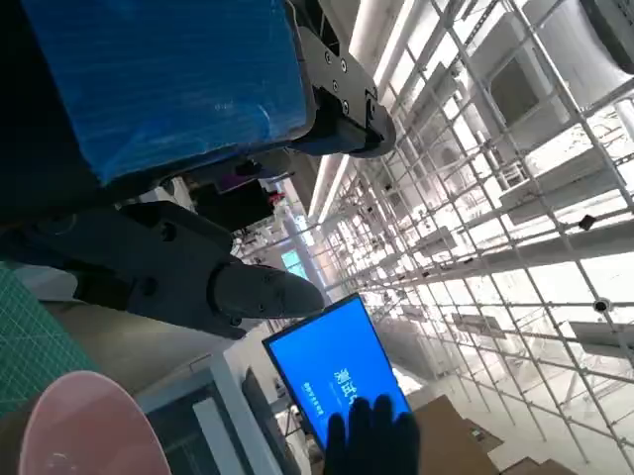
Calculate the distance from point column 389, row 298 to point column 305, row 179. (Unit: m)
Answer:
Approx. 2.11 metres.
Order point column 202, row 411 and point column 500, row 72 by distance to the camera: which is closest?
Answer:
Point column 202, row 411.
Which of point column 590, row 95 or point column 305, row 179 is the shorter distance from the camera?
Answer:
Point column 590, row 95.
